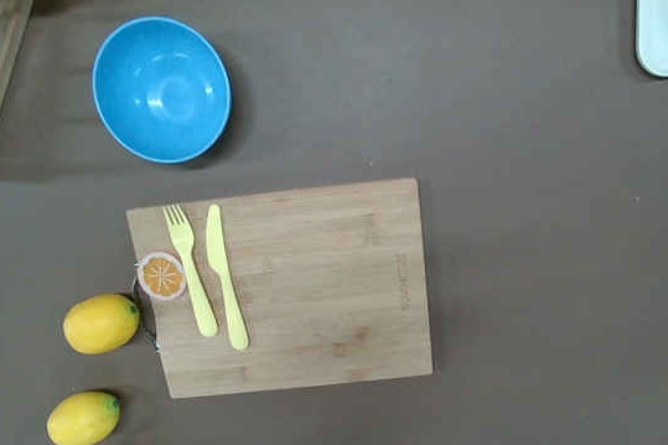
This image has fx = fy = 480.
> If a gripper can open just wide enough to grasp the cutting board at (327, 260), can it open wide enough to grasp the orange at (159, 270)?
Yes
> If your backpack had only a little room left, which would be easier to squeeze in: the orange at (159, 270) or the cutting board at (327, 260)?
The orange
